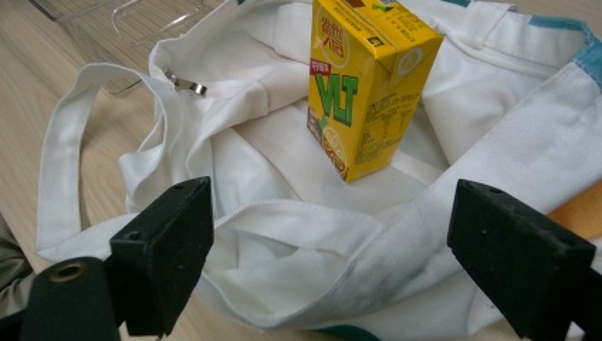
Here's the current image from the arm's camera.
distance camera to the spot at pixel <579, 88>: 13.4 cm
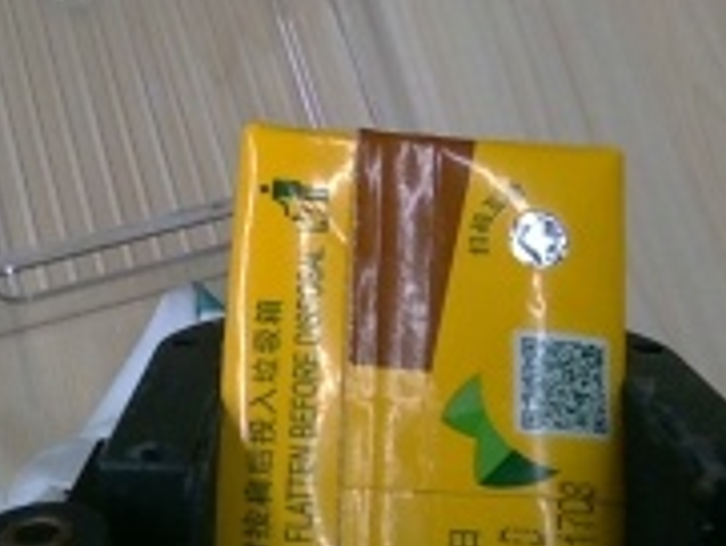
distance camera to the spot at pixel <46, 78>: 32.6 cm
